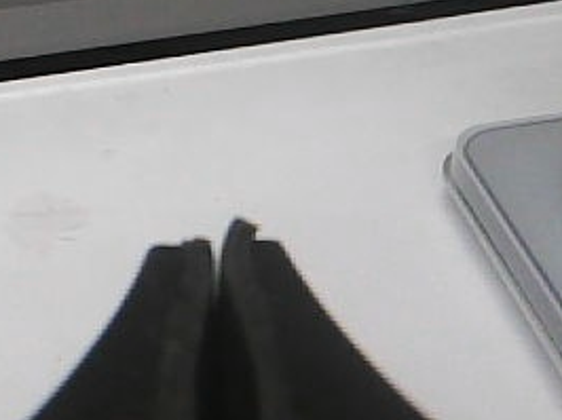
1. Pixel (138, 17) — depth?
About 60.9 centimeters from the camera.
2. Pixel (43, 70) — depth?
About 61.7 centimeters from the camera.
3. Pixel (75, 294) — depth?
About 47.5 centimeters from the camera.
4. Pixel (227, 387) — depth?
About 10.9 centimeters from the camera.
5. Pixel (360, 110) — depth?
About 58.4 centimeters from the camera.
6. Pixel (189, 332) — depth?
About 10.2 centimeters from the camera.
